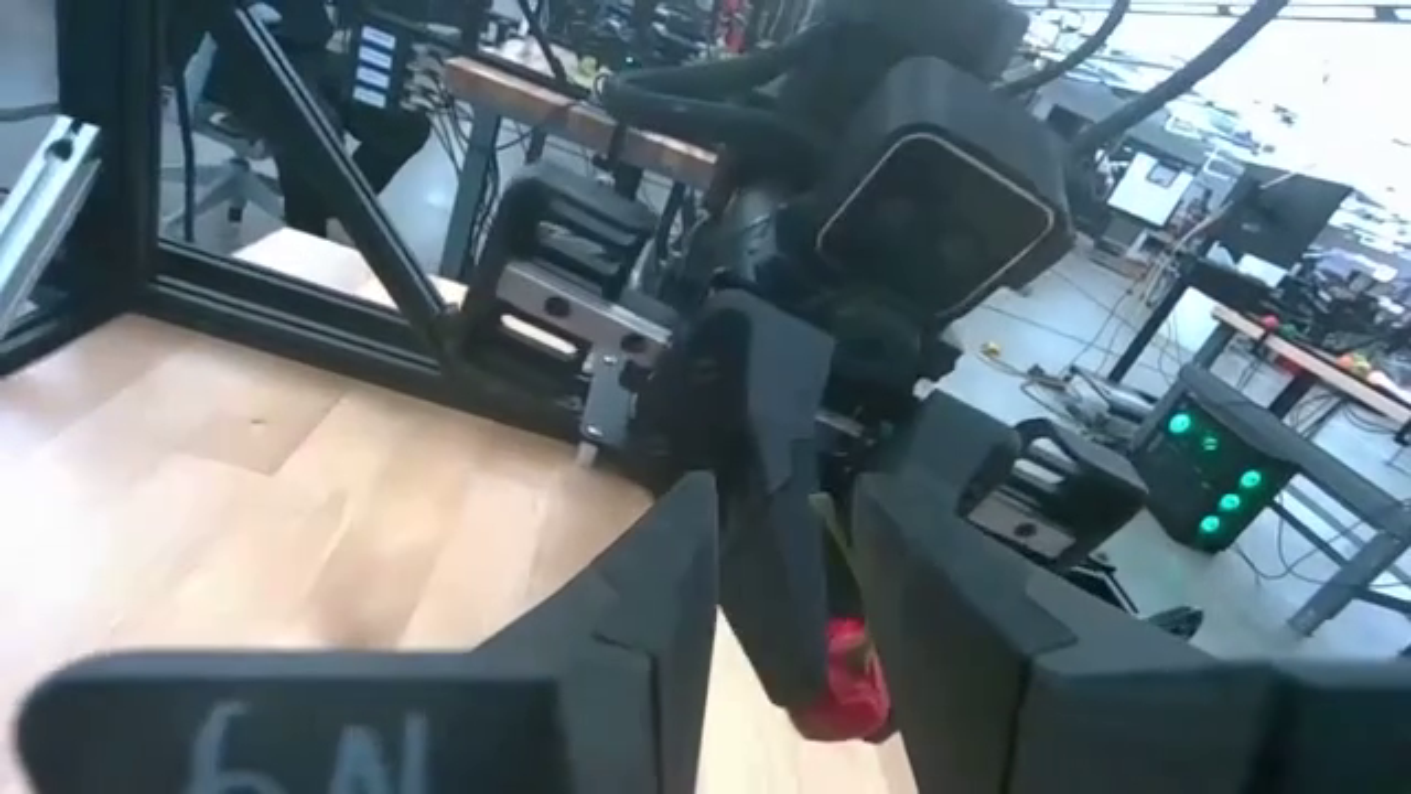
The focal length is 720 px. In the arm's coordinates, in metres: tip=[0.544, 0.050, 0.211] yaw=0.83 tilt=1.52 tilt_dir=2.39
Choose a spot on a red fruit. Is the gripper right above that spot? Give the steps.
Red fruit: at (841, 676)
Where the gripper would land: below the image
Error right in the image: about 0.026 m
Error up in the image: about 0.006 m
Image right, in the arm's axes = (cos(yaw), sin(yaw)) = (cos(0.83), sin(0.83)) = (0.675, 0.738)
Image up, in the arm's axes = (-sin(yaw), cos(yaw)) = (-0.738, 0.675)
Move = error right * image right + error up * image up = 0.026 * (0.675, 0.738) + 0.006 * (-0.738, 0.675) = (0.013, 0.023) m
Target = tip + move = (0.544, 0.050) + (0.013, 0.023) = (0.557, 0.073) m
Distance to move = sqrt(0.013^2 + 0.023^2) = 0.026 m
Lined up (within 0.02 m)? 0.026 >= 0.02, so no
